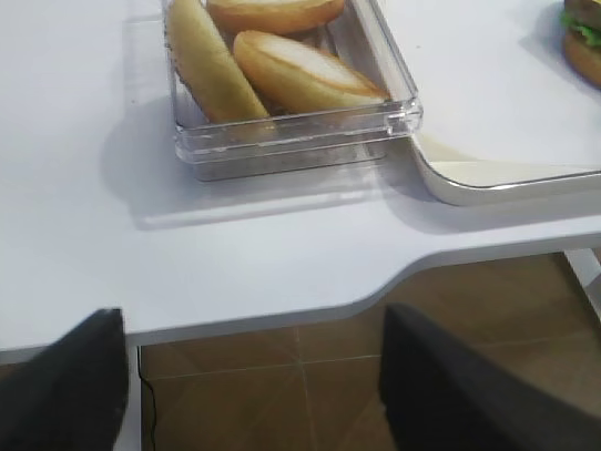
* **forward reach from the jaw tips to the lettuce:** 12.9 inches.
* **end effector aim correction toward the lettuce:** Right 9.4 inches; up 2.8 inches.
